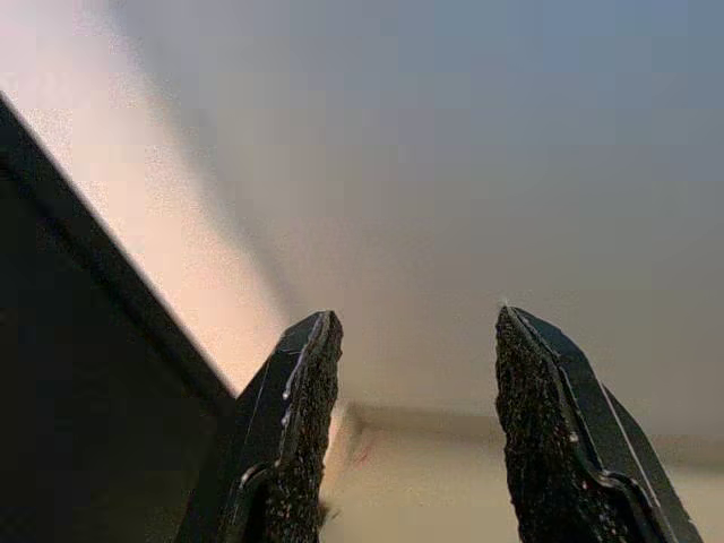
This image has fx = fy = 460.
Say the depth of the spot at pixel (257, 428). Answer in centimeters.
The camera is 7.1 cm from the spot at pixel (257, 428).
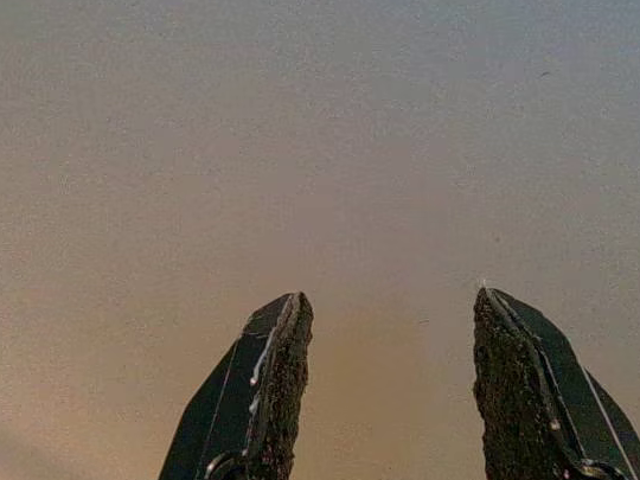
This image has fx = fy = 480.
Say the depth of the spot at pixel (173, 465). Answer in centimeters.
The camera is 6.6 cm from the spot at pixel (173, 465).
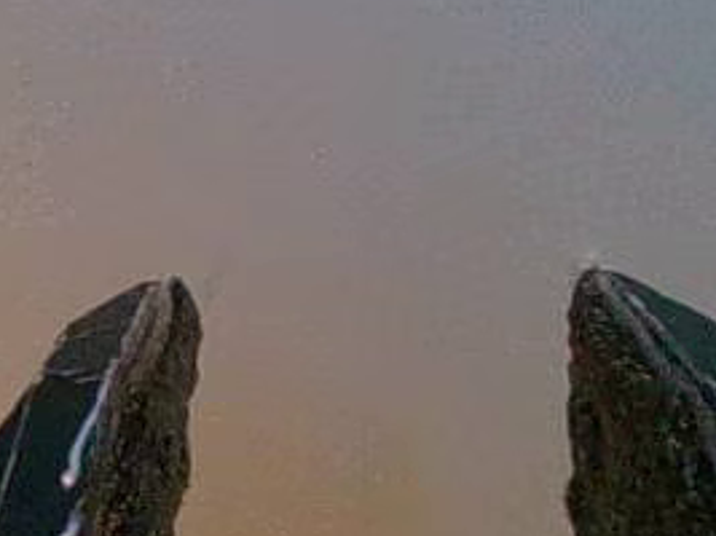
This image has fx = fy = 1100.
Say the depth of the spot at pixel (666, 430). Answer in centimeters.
The camera is 8.6 cm from the spot at pixel (666, 430).
